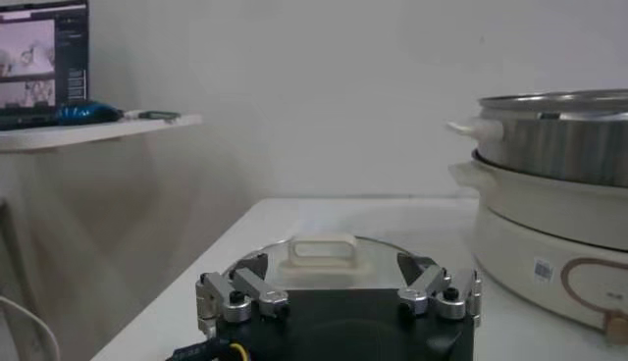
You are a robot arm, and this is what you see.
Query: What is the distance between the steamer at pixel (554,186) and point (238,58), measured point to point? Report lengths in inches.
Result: Approximately 25.2in.
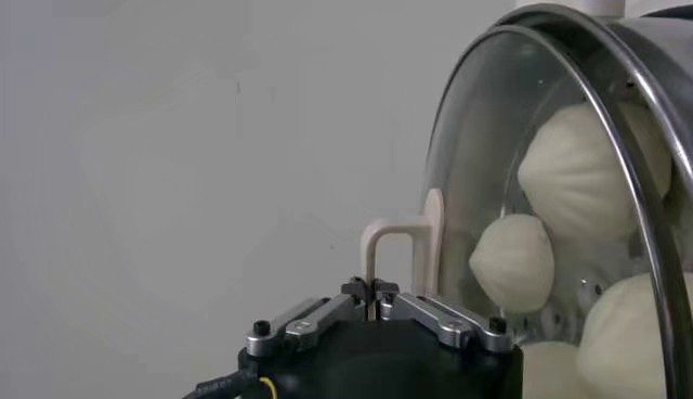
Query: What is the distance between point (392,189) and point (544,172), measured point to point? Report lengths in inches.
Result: Approximately 13.0in.
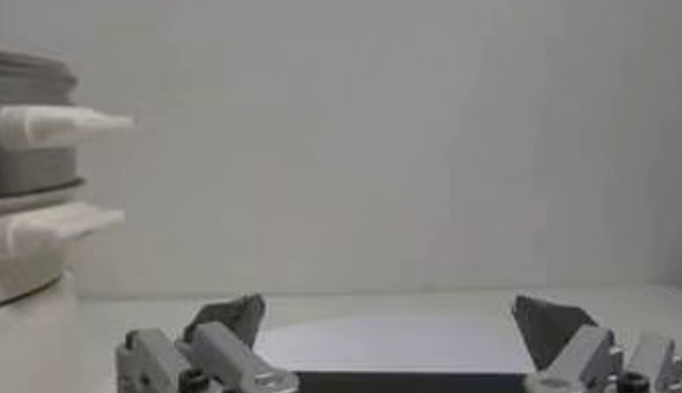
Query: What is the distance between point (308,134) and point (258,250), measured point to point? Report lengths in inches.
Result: Approximately 5.3in.
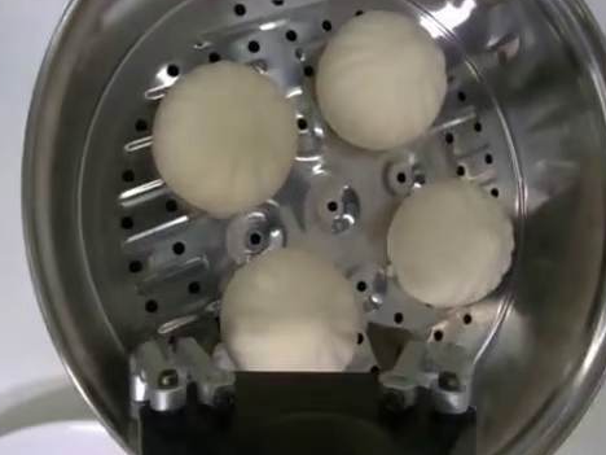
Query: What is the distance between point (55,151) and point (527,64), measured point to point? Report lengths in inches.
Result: Approximately 10.2in.
